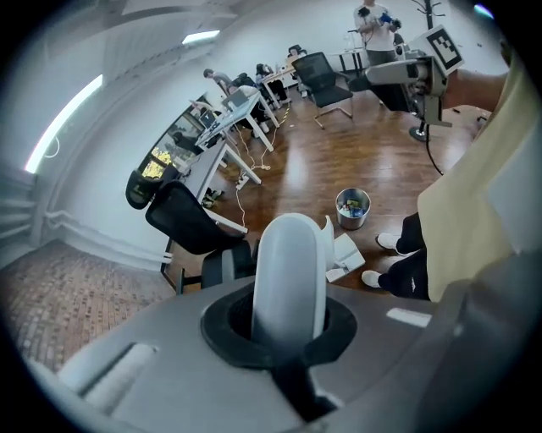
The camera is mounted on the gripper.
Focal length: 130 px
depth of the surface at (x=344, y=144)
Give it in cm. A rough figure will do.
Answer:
133 cm.
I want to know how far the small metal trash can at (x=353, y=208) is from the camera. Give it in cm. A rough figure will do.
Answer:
It's about 99 cm away.
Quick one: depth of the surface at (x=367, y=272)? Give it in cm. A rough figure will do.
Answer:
It's 76 cm away.
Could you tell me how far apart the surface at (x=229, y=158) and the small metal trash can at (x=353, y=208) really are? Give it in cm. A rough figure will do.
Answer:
Close to 249 cm.
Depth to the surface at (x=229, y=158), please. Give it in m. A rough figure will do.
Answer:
2.53 m.
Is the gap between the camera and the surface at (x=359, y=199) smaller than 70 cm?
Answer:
Nope
